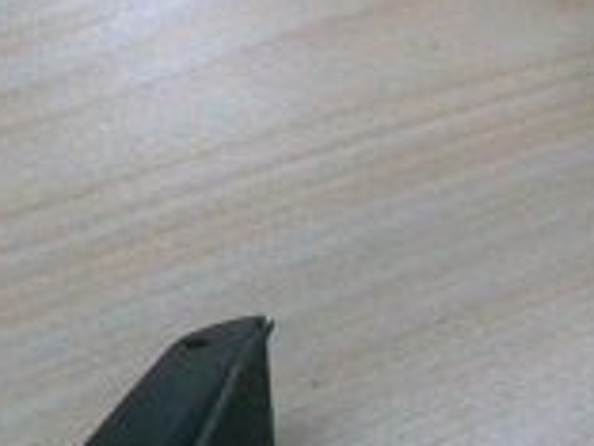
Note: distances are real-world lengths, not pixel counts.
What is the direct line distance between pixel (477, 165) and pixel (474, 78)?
0.8 inches
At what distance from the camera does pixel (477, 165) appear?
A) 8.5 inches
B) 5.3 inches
B
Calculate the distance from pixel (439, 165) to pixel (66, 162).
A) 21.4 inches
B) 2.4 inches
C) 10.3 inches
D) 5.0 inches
B
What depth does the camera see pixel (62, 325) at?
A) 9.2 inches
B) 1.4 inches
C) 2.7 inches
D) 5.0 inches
D
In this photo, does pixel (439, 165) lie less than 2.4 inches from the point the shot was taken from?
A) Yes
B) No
B
